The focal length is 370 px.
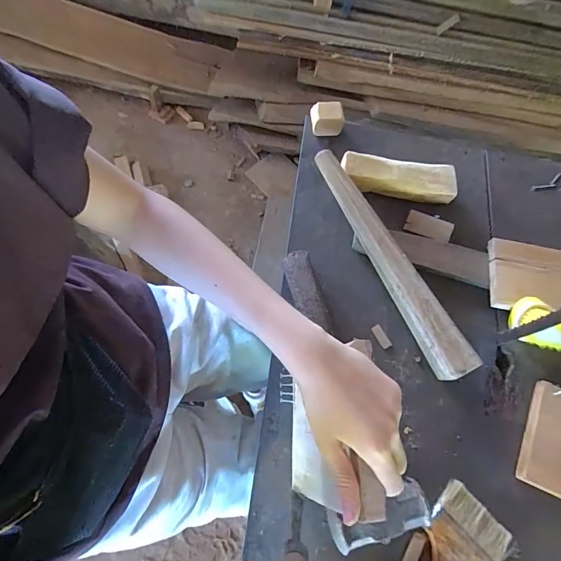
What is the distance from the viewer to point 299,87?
139.7cm

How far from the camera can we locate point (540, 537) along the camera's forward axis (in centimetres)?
45.9

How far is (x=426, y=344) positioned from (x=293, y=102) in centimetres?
120.2

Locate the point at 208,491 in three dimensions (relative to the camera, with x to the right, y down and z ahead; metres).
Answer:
(-0.096, 0.281, 0.496)

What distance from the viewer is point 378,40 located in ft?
4.177

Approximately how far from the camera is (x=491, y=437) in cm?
49.3

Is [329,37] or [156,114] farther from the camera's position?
[156,114]

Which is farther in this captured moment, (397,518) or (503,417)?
(503,417)

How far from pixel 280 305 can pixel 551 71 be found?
5.055 ft

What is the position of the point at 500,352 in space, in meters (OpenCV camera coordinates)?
(0.314, 0.102, 0.533)

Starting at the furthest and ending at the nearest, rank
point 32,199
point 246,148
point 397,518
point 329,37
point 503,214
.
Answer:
1. point 246,148
2. point 329,37
3. point 503,214
4. point 397,518
5. point 32,199

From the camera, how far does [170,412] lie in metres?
0.491

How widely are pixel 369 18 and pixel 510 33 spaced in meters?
0.471

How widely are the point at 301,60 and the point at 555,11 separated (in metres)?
0.829

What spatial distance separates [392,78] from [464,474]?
4.228 ft

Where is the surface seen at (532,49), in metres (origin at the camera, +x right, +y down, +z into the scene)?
(0.858, -0.785, 1.270)

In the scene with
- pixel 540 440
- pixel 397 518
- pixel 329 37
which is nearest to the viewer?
pixel 397 518

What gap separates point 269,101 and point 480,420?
128.3 cm

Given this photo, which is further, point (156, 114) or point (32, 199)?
point (156, 114)

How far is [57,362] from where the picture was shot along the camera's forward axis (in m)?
0.334

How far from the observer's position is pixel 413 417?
493 mm

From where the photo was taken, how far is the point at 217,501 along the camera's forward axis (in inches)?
20.20

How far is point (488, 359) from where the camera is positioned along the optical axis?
52.9 centimetres
